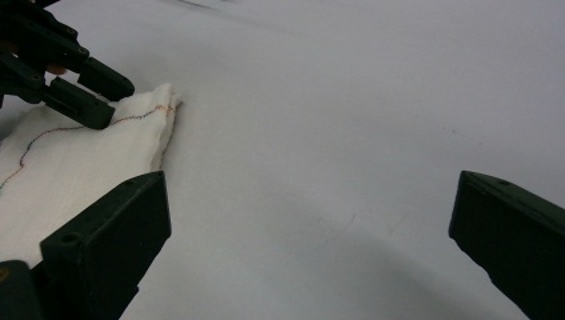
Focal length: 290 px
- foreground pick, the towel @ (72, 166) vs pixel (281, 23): the towel @ (72, 166)
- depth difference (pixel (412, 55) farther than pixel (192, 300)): 8.2 cm
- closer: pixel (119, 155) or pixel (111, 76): pixel (119, 155)
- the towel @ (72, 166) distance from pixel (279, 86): 15.3 cm
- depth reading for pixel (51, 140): 21.3 cm
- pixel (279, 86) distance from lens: 22.5 cm
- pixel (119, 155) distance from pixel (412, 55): 21.9 cm
